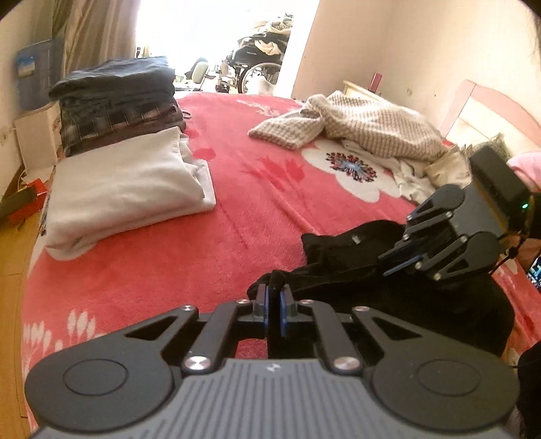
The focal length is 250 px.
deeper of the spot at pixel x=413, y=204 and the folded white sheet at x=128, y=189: The spot at pixel x=413, y=204
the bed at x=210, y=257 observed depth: 25.9 cm
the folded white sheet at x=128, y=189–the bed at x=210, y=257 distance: 12.1 cm
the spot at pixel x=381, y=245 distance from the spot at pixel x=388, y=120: 49.0 cm
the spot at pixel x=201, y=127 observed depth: 50.1 cm
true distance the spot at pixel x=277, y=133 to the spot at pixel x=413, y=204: 33.5 cm
